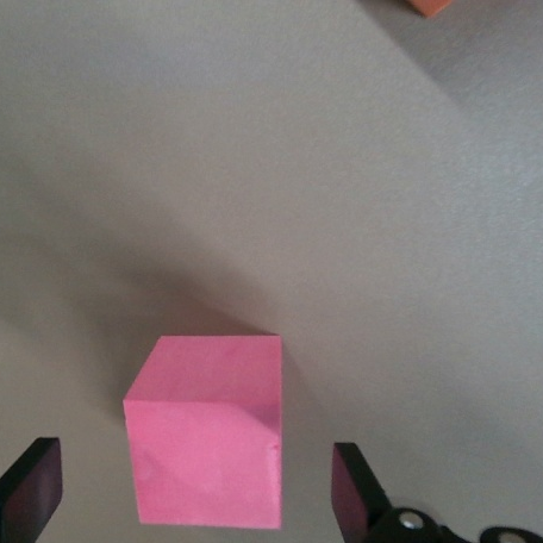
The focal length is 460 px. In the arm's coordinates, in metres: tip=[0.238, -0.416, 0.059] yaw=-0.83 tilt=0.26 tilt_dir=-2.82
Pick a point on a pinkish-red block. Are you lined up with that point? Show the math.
Pinkish-red block: pixel (205, 435)
Spot straight below the gripper: (200, 455)
Offset right in the picture ≈ 0.002 m
Offset up in the picture ≈ 0.009 m
Picture right, in the arm's axes = (cos(yaw), sin(yaw)) = (cos(-0.83), sin(-0.83)) = (0.675, -0.738)
Picture up, in the arm's axes = (-sin(yaw), cos(yaw)) = (0.738, 0.675)
Move = offset right * picture right + offset up * picture up = 0.002 * (0.675, -0.738) + 0.009 * (0.738, 0.675) = (0.008, 0.005) m
Target = tip + move = (0.238, -0.416) + (0.008, 0.005) = (0.246, -0.411) m
Length of the move = sqrt(0.008^2 + 0.005^2) = 0.009 m
Lined up (within 0.02 m)? 0.009 < 0.02, so yes
